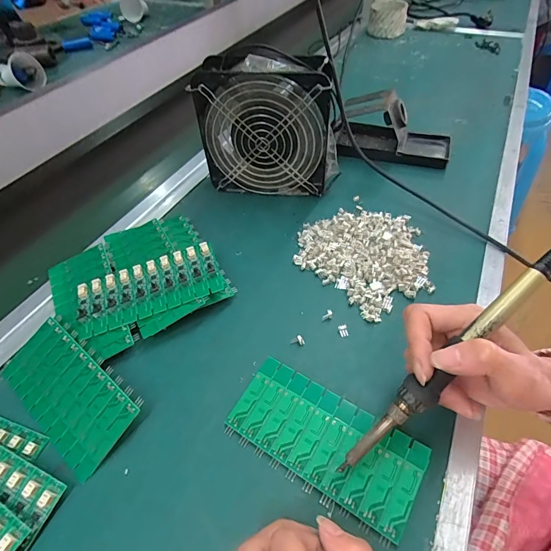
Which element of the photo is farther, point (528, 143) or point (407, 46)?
point (528, 143)

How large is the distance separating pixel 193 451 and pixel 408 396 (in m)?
0.163

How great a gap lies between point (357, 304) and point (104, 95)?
21.99 inches

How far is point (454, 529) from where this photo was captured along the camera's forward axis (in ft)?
1.064

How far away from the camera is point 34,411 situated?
29.1 centimetres

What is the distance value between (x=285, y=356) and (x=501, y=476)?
0.256 meters

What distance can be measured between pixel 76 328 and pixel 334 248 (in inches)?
10.49

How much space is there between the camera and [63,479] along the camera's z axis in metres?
0.257

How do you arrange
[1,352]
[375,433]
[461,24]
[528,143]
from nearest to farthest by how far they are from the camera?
[375,433], [1,352], [461,24], [528,143]

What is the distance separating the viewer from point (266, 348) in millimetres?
320

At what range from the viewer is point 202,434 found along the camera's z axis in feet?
0.898

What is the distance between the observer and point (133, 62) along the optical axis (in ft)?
1.928

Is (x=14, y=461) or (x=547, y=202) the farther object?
(x=547, y=202)

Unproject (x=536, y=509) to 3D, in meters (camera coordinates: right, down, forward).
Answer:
(0.233, 0.209, 0.314)

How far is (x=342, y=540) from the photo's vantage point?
0.194m

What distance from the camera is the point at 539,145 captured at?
128.7 centimetres

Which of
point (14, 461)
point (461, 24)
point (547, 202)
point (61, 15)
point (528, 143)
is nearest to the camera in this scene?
point (14, 461)

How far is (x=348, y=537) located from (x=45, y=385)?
0.264 metres

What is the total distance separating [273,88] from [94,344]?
1.002 feet

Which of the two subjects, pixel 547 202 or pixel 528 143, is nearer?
pixel 528 143

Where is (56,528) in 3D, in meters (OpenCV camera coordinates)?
(-0.148, 0.171, 0.239)

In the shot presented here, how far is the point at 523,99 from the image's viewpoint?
0.601m

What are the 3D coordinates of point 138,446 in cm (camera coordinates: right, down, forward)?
(-10.4, 13.1, 26.9)
